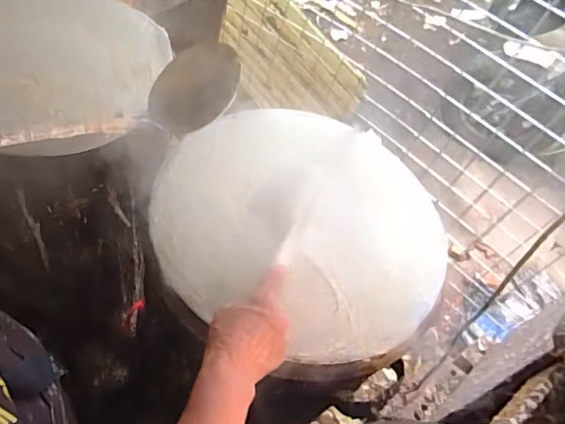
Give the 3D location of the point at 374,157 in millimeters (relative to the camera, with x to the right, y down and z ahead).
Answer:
(122, -75, 715)

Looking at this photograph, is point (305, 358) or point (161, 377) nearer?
point (305, 358)

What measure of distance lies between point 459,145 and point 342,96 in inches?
12.85

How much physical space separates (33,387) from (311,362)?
11.43 inches

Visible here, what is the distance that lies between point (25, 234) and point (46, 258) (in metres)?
0.072

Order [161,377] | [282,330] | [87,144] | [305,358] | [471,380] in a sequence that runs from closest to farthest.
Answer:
1. [282,330]
2. [305,358]
3. [87,144]
4. [161,377]
5. [471,380]

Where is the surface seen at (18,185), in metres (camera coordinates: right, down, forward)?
(-0.366, -0.037, 0.634)

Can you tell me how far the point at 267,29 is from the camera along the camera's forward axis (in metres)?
1.468

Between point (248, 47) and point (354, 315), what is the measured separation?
3.784ft

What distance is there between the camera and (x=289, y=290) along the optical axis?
57.4 cm

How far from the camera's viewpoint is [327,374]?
56.3 cm

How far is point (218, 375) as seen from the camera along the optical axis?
1.376ft

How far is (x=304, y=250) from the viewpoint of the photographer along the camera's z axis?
600 millimetres

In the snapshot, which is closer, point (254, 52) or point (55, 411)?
point (55, 411)

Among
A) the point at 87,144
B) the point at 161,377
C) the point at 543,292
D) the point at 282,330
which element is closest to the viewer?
the point at 282,330

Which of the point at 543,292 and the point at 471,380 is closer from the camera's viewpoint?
the point at 471,380

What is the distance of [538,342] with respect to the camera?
1.043 m

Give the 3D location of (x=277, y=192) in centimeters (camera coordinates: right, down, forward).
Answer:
(-0.9, -2.5, 64.1)

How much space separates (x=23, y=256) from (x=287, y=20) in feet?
3.236

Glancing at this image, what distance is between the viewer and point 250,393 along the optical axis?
437 mm

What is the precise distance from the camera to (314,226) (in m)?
0.619

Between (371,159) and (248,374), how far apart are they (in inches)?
14.79

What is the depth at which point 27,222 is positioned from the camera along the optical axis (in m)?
0.708
